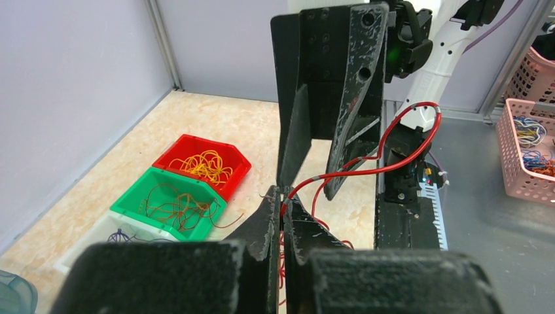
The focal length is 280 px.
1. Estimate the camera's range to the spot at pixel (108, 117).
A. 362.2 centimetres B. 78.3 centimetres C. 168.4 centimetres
B
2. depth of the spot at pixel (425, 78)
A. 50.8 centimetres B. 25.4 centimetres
A
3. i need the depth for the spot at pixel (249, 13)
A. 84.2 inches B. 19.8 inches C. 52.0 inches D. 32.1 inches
D
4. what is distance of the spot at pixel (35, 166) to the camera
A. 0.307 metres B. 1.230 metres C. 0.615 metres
C
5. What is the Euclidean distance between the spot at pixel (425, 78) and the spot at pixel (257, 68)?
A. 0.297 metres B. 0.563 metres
B
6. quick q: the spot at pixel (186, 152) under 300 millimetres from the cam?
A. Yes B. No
B
